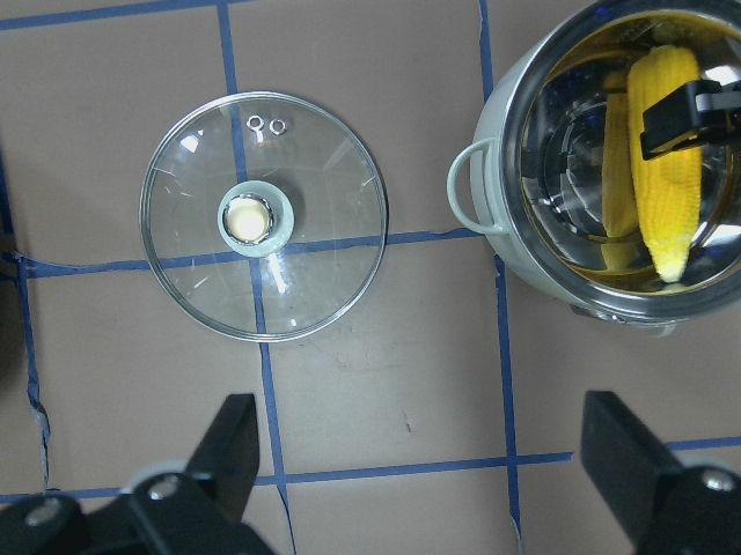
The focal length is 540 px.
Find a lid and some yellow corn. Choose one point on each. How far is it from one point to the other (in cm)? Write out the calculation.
Lid: pixel (263, 219), depth ≈ 45.6 cm
Yellow corn: pixel (665, 179), depth ≈ 40.8 cm
Gap in the image plane ≈ 31.4 cm
Depth gap = 45.6 - 40.8 = 4.8 cm
Distance = √(gap in the image plane² + depth gap²) = √(31.4² + 4.8²) = 31.8 cm
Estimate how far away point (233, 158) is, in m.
0.518
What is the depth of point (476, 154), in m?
0.432
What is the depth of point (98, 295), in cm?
53.6
